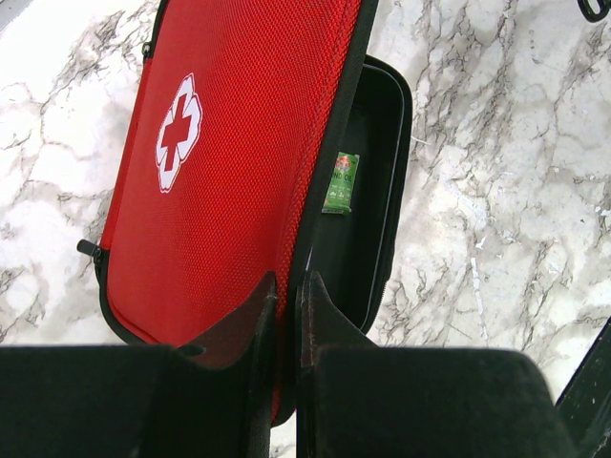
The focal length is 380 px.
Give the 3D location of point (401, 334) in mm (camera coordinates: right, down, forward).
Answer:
(98, 107, 397)

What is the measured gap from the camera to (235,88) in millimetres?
167

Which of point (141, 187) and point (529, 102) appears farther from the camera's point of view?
point (529, 102)

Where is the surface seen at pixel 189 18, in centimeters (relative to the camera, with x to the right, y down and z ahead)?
(-7.2, -13.0, 22.3)

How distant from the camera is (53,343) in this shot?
0.356 meters

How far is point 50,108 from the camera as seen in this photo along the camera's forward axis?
0.371 metres

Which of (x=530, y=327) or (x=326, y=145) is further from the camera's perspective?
(x=530, y=327)

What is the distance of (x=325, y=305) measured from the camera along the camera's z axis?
106mm

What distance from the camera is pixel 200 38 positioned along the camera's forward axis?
20.2 centimetres

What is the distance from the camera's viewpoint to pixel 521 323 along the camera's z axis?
0.414 m

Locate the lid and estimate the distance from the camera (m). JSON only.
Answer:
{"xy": [239, 143], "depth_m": 0.161}

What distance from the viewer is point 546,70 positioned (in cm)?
44.0

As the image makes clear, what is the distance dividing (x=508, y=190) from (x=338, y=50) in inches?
14.13

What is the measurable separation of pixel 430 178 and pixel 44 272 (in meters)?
0.406

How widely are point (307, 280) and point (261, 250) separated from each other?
0.028 meters

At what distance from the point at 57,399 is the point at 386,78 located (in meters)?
0.341

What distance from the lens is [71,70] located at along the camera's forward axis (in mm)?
376
